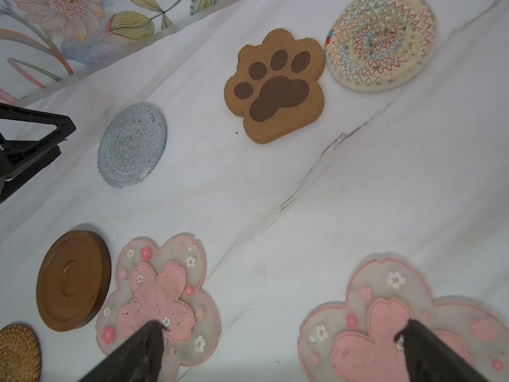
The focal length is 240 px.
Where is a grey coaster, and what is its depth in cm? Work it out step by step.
Position in the image: (132, 142)
Opposite edges: (112, 185), (151, 106)
Span in the image = √((151 - 112)² + (185 - 106)²) = 88 px
Actual span ≈ 11.0 cm
Distance = focal length × actual span / span in the image = 240 × 11.0 / 88 = 30.0 cm
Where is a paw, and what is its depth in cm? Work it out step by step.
Position in the image: (273, 92)
Opposite edges: (229, 108), (324, 60)
Span in the image = √((324 - 229)² + (108 - 60)²) = 106 px
Actual span ≈ 11.4 cm
Distance = focal length × actual span / span in the image = 240 × 11.4 / 106 = 25.8 cm
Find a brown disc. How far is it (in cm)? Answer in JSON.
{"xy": [74, 271], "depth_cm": 30.0}
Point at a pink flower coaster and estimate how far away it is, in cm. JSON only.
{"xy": [159, 276], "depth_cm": 26.7}
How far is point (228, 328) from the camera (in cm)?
23.4
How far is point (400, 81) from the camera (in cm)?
22.8
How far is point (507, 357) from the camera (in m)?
0.170
